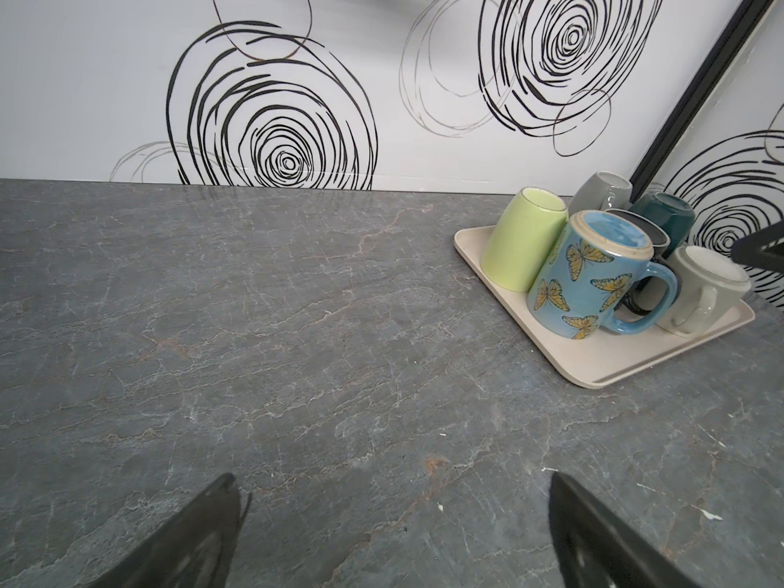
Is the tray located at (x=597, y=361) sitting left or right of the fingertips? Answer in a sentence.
Compared with the jaws, the tray is off to the right.
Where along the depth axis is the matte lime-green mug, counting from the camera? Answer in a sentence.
The camera sees the matte lime-green mug at a depth of 38.8 cm.
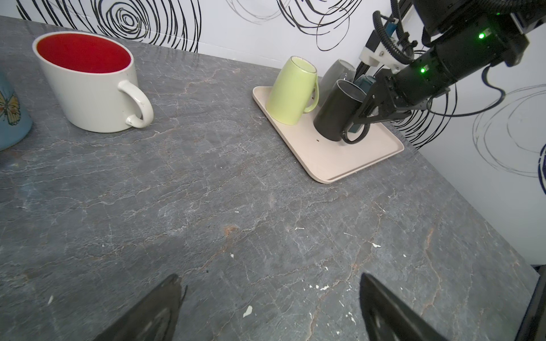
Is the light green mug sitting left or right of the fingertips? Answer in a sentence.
Compared with the jaws, the light green mug is off to the right.
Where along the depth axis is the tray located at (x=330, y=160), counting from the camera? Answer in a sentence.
The camera sees the tray at a depth of 39.5 cm.
